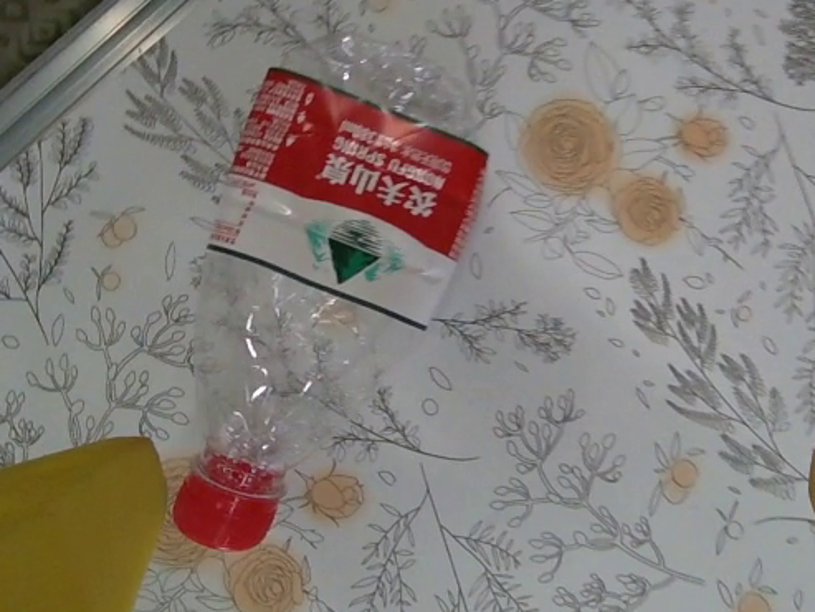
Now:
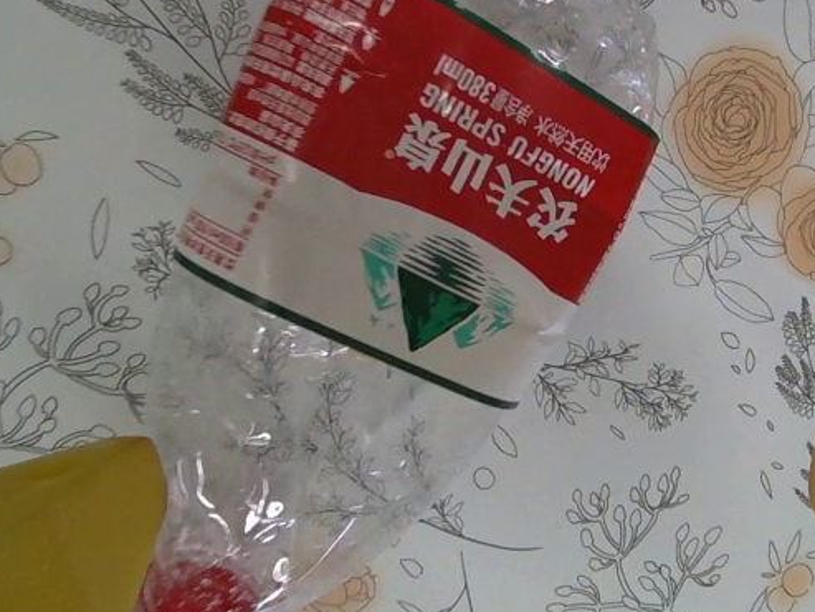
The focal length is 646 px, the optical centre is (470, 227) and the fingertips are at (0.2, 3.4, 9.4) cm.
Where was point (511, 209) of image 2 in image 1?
[394, 200]
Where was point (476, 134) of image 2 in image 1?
[368, 161]
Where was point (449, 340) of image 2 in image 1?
[361, 277]
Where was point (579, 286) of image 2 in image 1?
[446, 244]
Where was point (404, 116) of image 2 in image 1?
[324, 156]
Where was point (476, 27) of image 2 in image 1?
[361, 103]
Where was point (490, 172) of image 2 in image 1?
[378, 181]
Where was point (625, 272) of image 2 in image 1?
[506, 252]
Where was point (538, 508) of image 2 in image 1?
[472, 427]
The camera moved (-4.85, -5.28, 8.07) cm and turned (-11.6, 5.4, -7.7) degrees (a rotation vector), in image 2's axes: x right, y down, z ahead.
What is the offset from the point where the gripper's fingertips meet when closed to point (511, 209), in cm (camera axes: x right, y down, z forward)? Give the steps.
Same point in image 1: (394, 200)
Lens distortion: small
With the camera's turn undone = (394, 200) rotated by (11.6, -5.4, 7.7) degrees = (342, 50)
Parallax in x = 342 - 511 = -169 px
Pixels from centre = 342 - 470 = -128 px
Depth = (focal length × move right - pixels from centre × move ahead) / parallax = (646 × (-4.85) - (-128) × 8.07) / (-169) = (-3133.1 - (-1032.96)) / (-169) = -2100.14 / (-169) = 12.4 cm
Right of the camera = (x - centre x) × depth / focal length = (511 - 470) × 12.4 / 646 = 0.8 cm
Down from the camera = (y - centre y) × depth / focal length = (209 - 227) × 12.4 / 646 = -0.3 cm
Offset = (right, down, depth) - fingertips = (0.8, -0.3, 12.4) - (0.2, 3.4, 9.4) = (0.6, -3.7, 3.0) cm
If I closed now, would that point be between the fingertips? no
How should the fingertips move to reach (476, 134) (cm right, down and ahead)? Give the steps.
Same point in image 1: (368, 161)
Lens distortion: small
With the camera's turn undone = (368, 161) rotated by (11.6, -5.4, 7.7) degrees = (318, 3)
Parallax in x = 318 - 476 = -158 px
Pixels from centre = 318 - 470 = -152 px
Depth = (focal length × move right - pixels from centre × move ahead) / parallax = (646 × (-4.85) - (-152) × 8.07) / (-158) = (-3133.1 - (-1226.64)) / (-158) = -1906.46 / (-158) = 12.1 cm
Right of the camera = (x - centre x) × depth / focal length = (476 - 470) × 12.1 / 646 = 0.1 cm
Down from the camera = (y - centre y) × depth / focal length = (134 - 227) × 12.1 / 646 = -1.7 cm
Offset = (right, down, depth) - fingertips = (0.1, -1.7, 12.1) - (0.2, 3.4, 9.4) = (-0.1, -5.1, 2.7) cm
If I closed now, would that point be between the fingertips? no
